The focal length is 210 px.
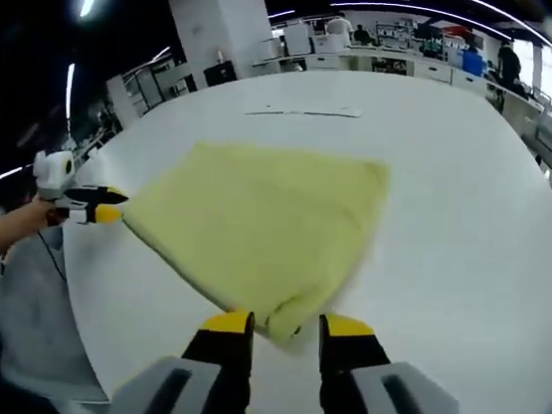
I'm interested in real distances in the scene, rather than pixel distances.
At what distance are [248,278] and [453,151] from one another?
0.34 m

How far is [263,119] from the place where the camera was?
0.44 meters

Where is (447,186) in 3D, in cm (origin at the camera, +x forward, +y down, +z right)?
(19.0, -2.7, 20.4)

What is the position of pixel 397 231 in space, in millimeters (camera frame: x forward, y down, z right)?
(169, 22, 111)

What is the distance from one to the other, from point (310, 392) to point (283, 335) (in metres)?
0.05

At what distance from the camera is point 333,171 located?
24.6cm

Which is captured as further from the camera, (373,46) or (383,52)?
(373,46)

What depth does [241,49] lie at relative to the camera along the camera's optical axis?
7.236 ft

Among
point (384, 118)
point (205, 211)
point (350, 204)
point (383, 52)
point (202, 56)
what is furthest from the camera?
point (202, 56)

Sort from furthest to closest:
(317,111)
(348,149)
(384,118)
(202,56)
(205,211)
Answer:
(202,56)
(317,111)
(384,118)
(348,149)
(205,211)

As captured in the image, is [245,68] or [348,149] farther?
[245,68]

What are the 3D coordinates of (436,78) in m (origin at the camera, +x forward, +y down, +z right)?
(1.280, -1.266, 1.508)

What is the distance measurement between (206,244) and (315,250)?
0.11 metres

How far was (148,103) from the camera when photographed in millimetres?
4766

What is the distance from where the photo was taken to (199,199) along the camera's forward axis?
26.5cm

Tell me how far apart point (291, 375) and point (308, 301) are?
57 mm

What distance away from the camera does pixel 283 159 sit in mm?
285

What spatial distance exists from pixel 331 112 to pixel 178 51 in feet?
11.39

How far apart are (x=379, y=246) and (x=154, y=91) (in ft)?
22.25

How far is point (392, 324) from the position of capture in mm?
114

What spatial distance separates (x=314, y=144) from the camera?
309 millimetres

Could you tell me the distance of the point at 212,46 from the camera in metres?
2.17

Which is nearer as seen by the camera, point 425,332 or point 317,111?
point 425,332
